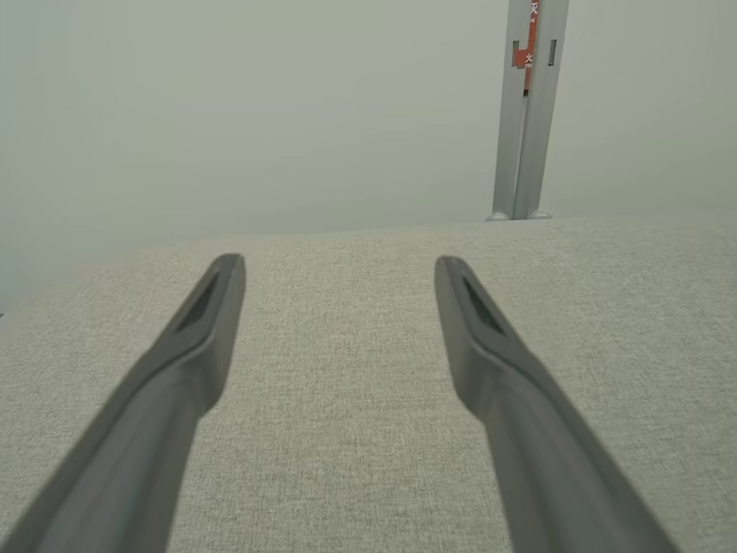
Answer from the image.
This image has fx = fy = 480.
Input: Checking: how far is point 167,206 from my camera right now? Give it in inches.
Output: ~29.9in
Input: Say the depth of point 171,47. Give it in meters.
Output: ~0.633m
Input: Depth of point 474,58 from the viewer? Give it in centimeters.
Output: ~66.8cm
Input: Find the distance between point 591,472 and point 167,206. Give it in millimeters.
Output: ~797mm
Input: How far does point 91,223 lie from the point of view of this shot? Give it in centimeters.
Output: ~77.0cm
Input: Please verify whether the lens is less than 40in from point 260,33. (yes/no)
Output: Yes
